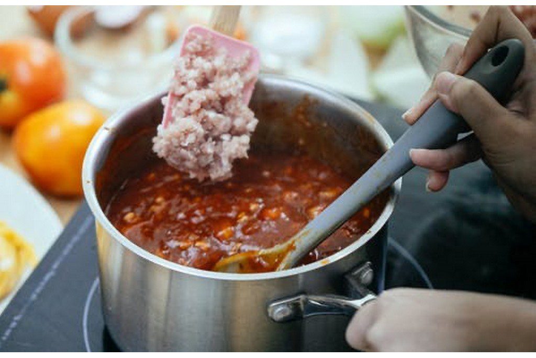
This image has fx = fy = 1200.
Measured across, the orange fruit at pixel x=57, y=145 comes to 3 in.
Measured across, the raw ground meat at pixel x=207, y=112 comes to 2 in.
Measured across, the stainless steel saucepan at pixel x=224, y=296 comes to 7 in.
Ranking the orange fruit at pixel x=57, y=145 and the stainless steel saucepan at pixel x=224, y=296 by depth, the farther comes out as the orange fruit.
